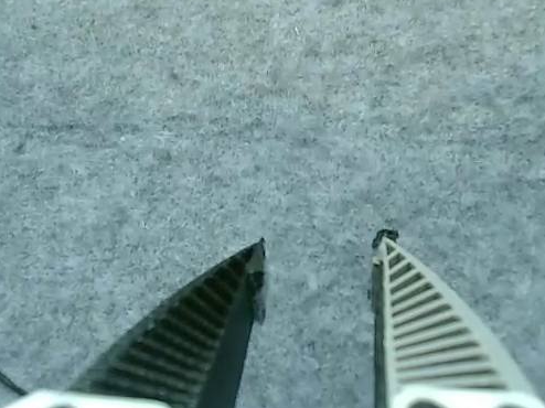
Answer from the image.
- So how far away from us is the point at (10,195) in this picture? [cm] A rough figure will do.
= 19
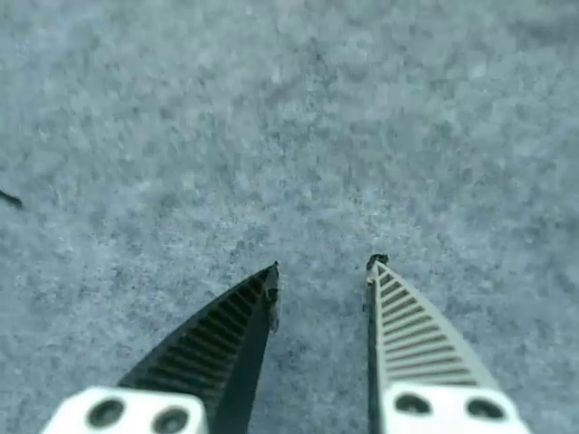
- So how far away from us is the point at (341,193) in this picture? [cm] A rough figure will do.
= 13
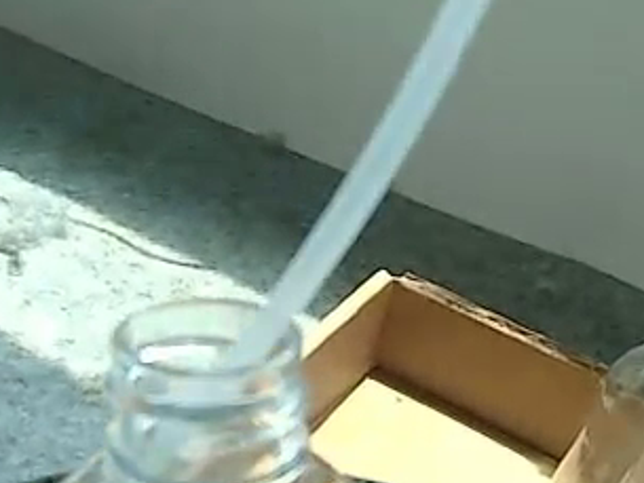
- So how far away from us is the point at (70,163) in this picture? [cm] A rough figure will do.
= 45
